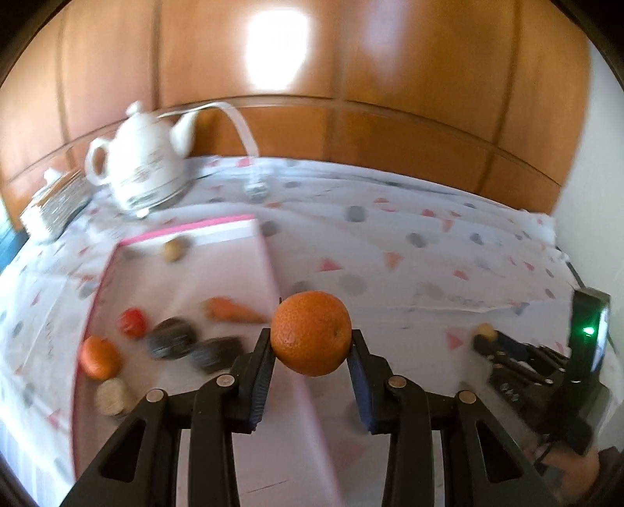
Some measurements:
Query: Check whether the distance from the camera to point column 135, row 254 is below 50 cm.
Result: yes
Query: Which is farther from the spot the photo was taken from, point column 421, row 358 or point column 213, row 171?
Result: point column 213, row 171
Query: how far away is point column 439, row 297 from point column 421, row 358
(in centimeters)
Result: 9.3 cm
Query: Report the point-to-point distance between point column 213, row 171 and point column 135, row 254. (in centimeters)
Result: 25.1 cm
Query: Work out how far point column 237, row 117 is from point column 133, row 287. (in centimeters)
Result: 29.5 cm
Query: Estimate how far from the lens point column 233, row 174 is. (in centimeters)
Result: 42.5 cm
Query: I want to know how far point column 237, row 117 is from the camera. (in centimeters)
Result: 31.3 cm
